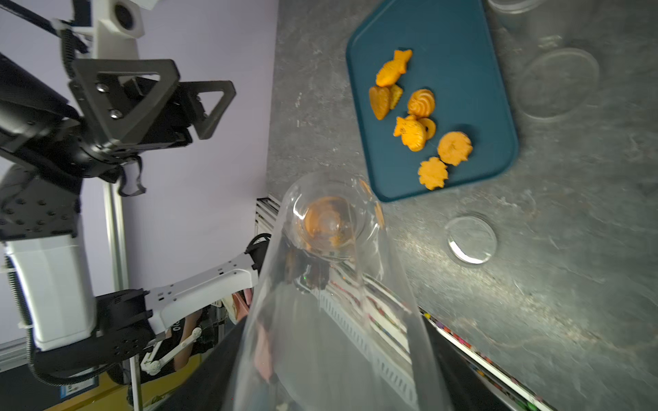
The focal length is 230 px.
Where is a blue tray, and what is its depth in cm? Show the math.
Position in the image: (442, 29)
Edge pixels: (355, 108), (500, 74)
Size in pixels = √((500 − 355)² + (108 − 74)²) = 149 px
Physical size ≈ 22.9 cm
Depth = focal length × physical size ÷ size in pixels = 230 × 22.9 ÷ 149 = 35.3 cm
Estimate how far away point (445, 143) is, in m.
0.315
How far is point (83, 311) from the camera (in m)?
0.297
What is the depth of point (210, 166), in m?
0.684
